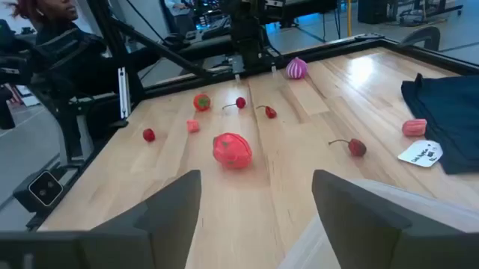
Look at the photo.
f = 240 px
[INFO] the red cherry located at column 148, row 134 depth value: 48.9 cm
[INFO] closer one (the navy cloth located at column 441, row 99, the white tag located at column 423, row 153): The white tag
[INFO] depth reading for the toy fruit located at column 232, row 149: 33.7 cm
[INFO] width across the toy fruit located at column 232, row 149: 5.5 cm
